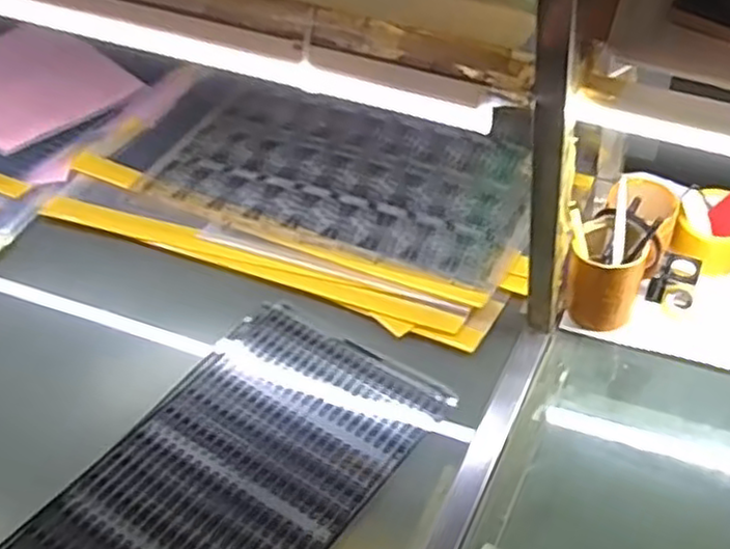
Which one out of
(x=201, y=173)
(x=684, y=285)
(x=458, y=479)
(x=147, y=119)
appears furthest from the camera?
(x=147, y=119)

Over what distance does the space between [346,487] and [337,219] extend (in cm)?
38.5

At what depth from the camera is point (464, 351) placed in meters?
0.809

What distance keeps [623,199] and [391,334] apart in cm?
30.3

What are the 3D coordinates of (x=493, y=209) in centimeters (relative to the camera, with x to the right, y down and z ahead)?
(17.1, -8.6, 95.5)

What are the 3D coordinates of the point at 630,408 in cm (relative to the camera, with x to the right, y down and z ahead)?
(28.4, 14.1, 72.3)

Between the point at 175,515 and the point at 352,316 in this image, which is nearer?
the point at 175,515

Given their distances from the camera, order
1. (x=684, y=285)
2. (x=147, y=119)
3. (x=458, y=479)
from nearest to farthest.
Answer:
(x=458, y=479) → (x=684, y=285) → (x=147, y=119)

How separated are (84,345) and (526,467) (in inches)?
30.99

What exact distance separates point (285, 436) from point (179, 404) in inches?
4.74

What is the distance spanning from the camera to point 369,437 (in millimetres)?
746

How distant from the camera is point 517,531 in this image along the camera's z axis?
64.6 cm

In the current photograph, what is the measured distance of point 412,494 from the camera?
69.2cm

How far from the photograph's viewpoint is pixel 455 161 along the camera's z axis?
40.78 inches

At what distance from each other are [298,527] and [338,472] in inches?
2.63

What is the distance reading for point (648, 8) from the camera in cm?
63.1

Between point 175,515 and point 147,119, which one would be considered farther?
point 147,119

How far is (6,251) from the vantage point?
1.072 m

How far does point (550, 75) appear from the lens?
586 mm

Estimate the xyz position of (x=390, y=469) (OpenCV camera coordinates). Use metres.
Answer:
(0.025, 0.196, 0.715)

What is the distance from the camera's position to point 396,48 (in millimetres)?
663

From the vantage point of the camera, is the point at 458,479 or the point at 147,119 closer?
the point at 458,479

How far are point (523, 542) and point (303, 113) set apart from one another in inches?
30.20
